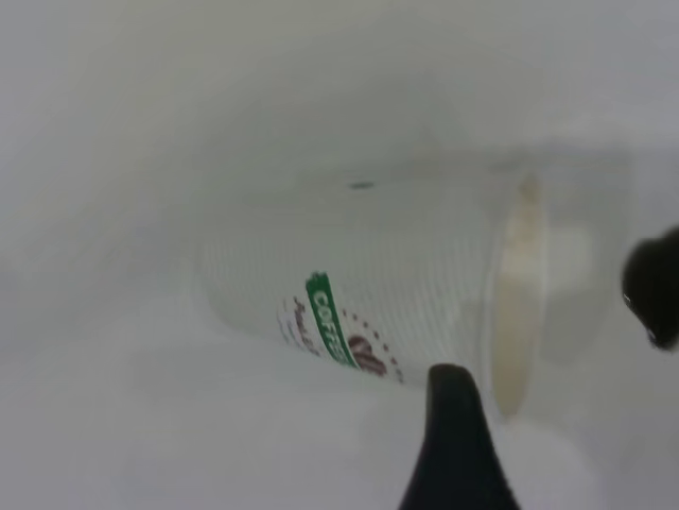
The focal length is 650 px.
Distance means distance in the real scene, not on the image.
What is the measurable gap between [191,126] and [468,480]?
0.282 m

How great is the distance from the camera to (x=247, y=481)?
1.094 ft

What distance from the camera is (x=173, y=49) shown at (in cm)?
33.5

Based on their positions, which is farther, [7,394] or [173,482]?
[7,394]

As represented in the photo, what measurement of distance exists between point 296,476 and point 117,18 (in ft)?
0.833

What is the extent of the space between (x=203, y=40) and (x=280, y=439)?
0.668 feet

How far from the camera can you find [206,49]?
32.8 cm

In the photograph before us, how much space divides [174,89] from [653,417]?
0.271 meters

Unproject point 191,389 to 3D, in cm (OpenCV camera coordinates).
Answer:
(-8.1, 6.6, 34.2)

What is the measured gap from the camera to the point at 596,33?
270 mm

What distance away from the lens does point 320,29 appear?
0.308 m

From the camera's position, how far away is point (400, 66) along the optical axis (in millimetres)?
297

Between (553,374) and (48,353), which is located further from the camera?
(48,353)

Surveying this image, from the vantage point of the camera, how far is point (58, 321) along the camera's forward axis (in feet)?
1.206

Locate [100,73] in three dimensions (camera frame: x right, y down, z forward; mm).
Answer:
(-131, -101, 350)

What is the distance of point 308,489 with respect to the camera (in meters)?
0.322

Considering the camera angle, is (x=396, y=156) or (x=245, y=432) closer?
(x=396, y=156)
